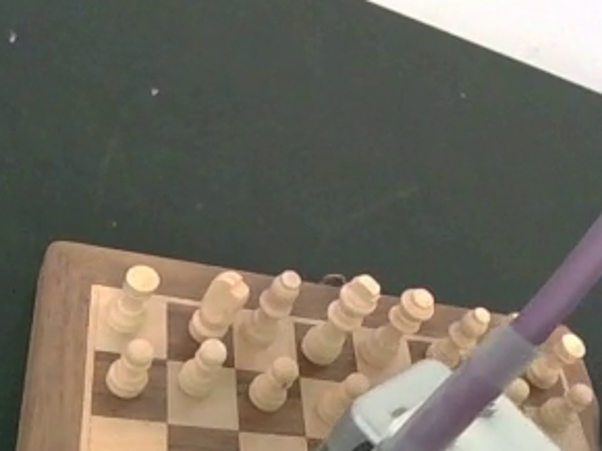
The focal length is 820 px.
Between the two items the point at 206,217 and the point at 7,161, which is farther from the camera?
the point at 206,217

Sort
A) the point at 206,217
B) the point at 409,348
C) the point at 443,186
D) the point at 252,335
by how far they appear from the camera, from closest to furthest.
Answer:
the point at 252,335 → the point at 409,348 → the point at 206,217 → the point at 443,186

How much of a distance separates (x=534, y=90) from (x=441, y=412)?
0.549 m

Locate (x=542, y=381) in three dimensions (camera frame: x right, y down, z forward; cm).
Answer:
(12.4, 8.0, 41.7)

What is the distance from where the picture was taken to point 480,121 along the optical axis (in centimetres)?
60.6

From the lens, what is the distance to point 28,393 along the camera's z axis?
31.2 centimetres

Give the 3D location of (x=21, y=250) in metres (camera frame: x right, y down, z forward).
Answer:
(-0.131, 0.012, 0.379)

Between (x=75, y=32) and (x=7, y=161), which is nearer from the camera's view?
(x=7, y=161)

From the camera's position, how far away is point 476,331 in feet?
1.244

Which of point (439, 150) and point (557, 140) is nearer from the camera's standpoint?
point (439, 150)

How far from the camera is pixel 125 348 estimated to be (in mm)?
339

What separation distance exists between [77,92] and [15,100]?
0.037 m

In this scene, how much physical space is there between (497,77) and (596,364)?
10.45 inches

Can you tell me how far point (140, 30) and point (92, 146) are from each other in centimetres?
11.6

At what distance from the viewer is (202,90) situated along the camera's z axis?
506 mm

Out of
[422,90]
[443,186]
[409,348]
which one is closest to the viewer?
[409,348]

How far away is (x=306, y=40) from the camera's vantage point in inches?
23.03

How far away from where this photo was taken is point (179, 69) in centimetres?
50.9

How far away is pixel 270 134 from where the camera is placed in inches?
19.79

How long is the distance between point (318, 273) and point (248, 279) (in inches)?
2.55

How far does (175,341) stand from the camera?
0.351 meters

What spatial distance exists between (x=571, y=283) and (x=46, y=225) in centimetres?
29.7

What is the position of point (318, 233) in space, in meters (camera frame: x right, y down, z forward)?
(0.010, 0.005, 0.464)
